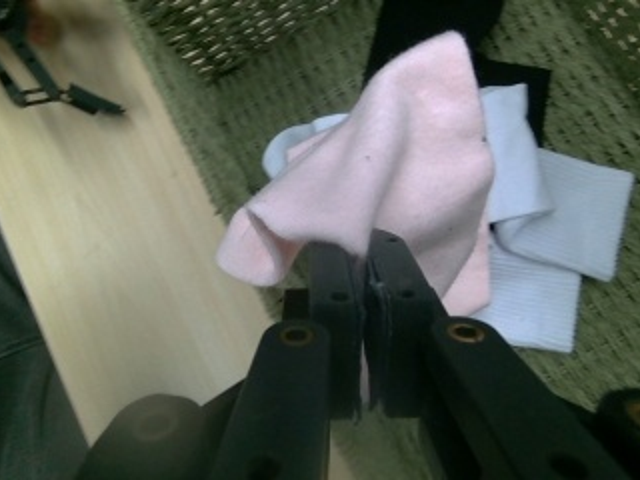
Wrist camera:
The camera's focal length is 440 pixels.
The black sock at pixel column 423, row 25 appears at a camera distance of 29.1 cm.
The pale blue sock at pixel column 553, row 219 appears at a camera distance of 26.4 cm.
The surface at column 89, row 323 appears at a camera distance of 32.5 cm.
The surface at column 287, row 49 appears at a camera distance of 31.6 cm.
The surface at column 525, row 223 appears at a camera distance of 25.6 cm.
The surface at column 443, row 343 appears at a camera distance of 6.9 cm.
